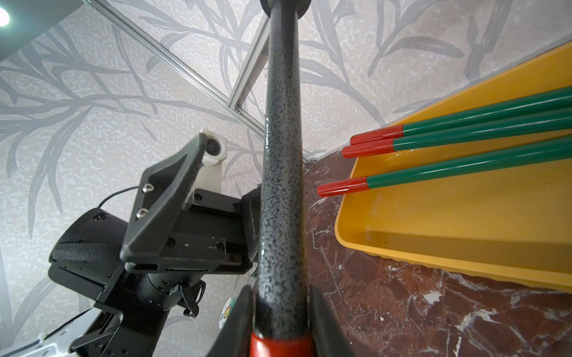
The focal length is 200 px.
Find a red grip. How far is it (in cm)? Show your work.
Position in the image: (390, 131)
Endpoints: (350, 138), (402, 130)
Size in pixels = sqrt((402 - 350)^2 + (138 - 130)^2) = 53 px
True size: about 10.1 cm
Depth = focal length * true size / size in pixels = 200 * 10.1 / 53 = 38.1 cm
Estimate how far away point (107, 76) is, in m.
0.670
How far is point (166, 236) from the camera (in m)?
0.129
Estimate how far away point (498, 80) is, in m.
0.267
